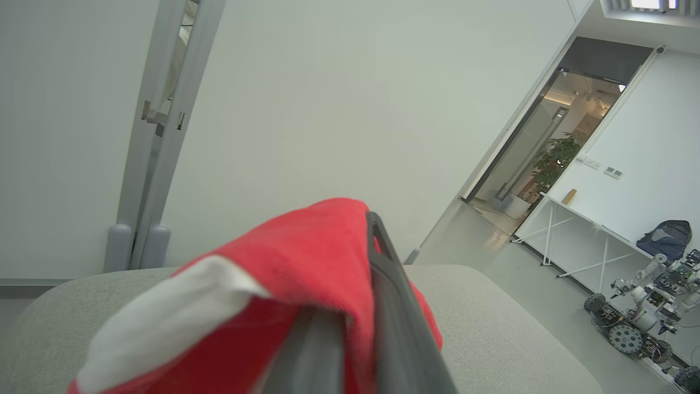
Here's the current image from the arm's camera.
1. Depth of point (125, 229) from the viewer? Round it.
Point (125, 229) sits about 56 cm away.
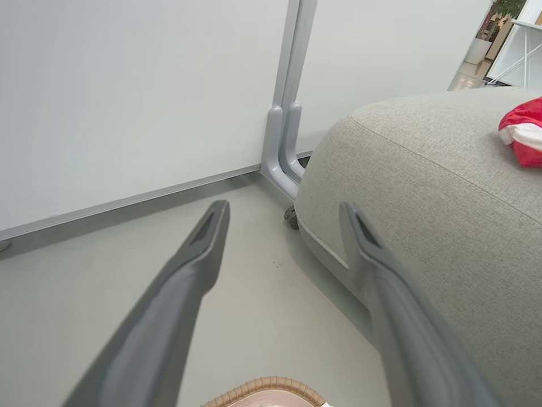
2. Depth of point (357, 186) from the viewer? Round it.
Point (357, 186) sits about 41 cm away.
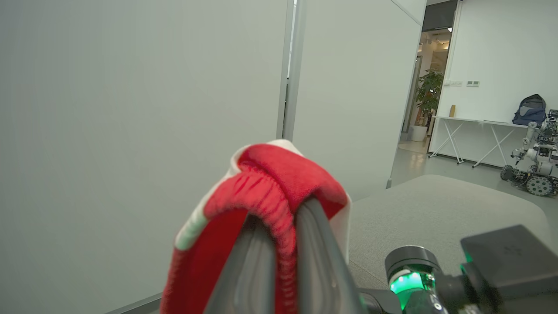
3. Depth of point (222, 77) from the viewer? Round it.
Point (222, 77) sits about 60 cm away.
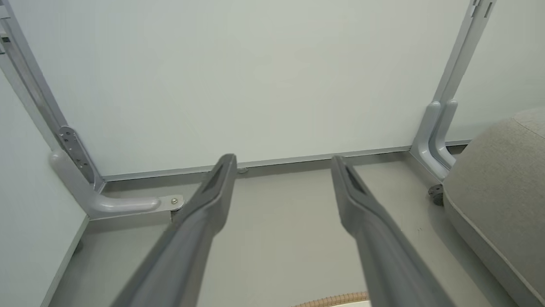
4. Depth of point (341, 53) from the viewer? Round it.
Point (341, 53) sits about 55 cm away.
